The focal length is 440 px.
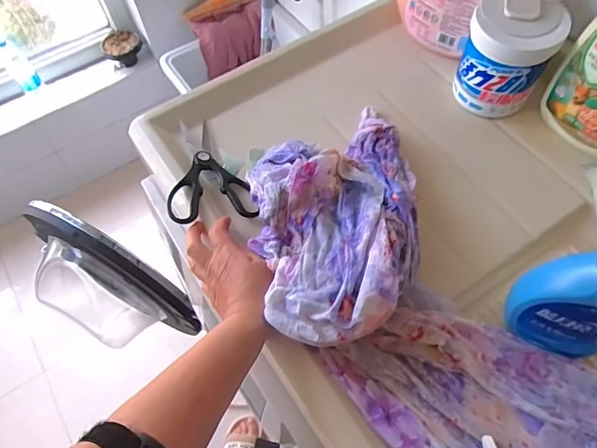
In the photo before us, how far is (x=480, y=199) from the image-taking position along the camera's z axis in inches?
23.26

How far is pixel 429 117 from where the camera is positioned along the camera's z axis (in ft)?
2.142

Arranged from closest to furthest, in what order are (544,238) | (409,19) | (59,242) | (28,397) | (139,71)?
(544,238) → (409,19) → (59,242) → (28,397) → (139,71)

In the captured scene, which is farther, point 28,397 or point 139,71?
point 139,71

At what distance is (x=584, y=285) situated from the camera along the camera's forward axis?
37.5cm

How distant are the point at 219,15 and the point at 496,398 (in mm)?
1419

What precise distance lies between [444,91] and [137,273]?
2.224ft

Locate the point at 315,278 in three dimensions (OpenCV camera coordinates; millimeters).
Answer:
(17, 55, 431)

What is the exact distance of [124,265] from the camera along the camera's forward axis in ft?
2.888

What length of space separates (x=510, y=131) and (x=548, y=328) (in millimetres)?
310

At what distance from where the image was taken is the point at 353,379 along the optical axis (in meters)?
0.442

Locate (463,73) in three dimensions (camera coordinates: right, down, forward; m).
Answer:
(0.231, -0.210, 0.621)

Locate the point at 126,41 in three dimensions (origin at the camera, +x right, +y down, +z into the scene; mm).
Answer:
(-602, -637, 1563)

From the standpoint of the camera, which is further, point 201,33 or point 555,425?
point 201,33

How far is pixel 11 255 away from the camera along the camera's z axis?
163.1 cm

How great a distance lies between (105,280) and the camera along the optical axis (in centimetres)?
91.5

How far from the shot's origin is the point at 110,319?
109.1 cm

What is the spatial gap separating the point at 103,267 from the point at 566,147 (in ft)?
2.765

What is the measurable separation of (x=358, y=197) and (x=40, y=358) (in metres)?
1.329

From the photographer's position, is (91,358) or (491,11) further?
(91,358)

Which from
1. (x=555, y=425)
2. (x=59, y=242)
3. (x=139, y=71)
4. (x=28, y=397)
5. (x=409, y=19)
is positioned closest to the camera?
(x=555, y=425)

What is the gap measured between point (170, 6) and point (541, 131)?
1.269 metres

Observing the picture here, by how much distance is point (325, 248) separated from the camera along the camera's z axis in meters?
0.453
